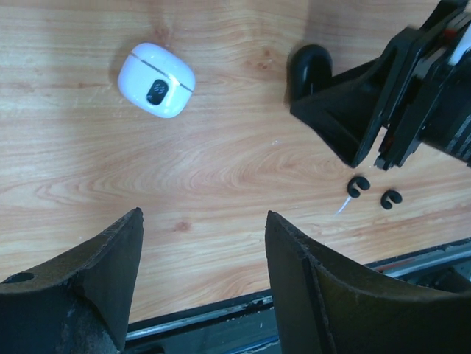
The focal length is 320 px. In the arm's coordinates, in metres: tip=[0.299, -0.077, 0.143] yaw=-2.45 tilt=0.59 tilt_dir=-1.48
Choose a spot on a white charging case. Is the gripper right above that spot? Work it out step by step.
White charging case: at (156, 77)
Spot straight below the gripper: (146, 139)
Offset right in the image ≈ 0.004 m
Offset up in the image ≈ 0.052 m
Image right, in the arm's axes = (cos(yaw), sin(yaw)) = (cos(-2.45), sin(-2.45)) = (-0.770, -0.638)
Image up, in the arm's axes = (-sin(yaw), cos(yaw)) = (0.638, -0.770)
Move = offset right · image right + offset up · image up = 0.004 · (-0.770, -0.638) + 0.052 · (0.638, -0.770) = (0.030, -0.043) m
Target = tip + move = (0.299, -0.077) + (0.030, -0.043) = (0.329, -0.120) m
Distance to move = √(0.030² + (-0.043)²) = 0.052 m
Lined up (within 0.02 m)? 0.052 ≥ 0.02, so no
